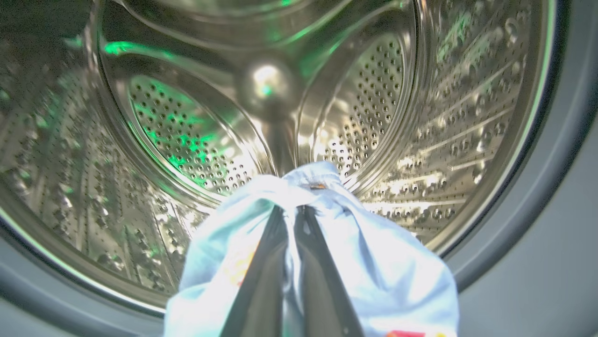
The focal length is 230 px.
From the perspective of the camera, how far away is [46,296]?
12.0 centimetres

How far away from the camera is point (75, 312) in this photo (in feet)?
0.418
